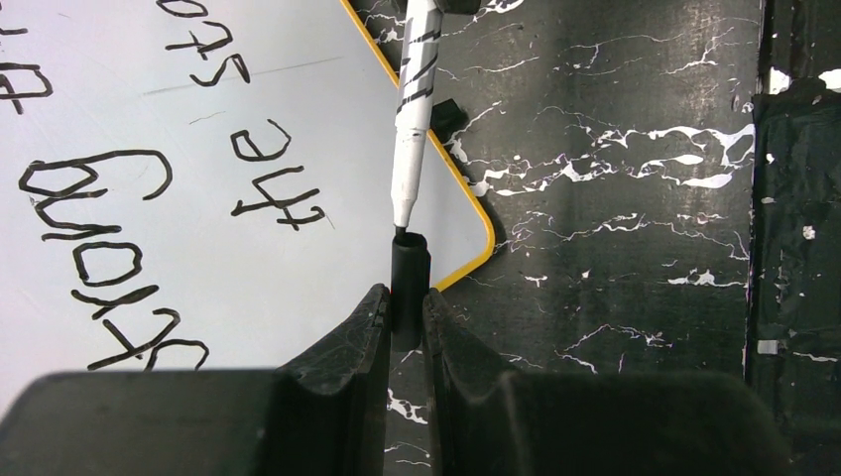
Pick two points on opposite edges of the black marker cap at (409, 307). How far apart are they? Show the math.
True size: about 3.8 cm
Opposite edges: (408, 350), (411, 233)
Size in pixels = sqrt((411 - 408)^2 + (350 - 233)^2) = 117 px
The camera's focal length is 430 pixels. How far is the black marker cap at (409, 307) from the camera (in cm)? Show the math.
Depth = focal length * true size / size in pixels = 430 * 3.8 / 117 = 14.0 cm
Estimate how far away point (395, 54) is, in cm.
34.1
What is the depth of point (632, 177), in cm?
28.9
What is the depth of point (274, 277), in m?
0.229
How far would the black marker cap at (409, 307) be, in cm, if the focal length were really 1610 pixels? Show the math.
Depth = focal length * true size / size in pixels = 1610 * 3.8 / 117 = 52.3 cm
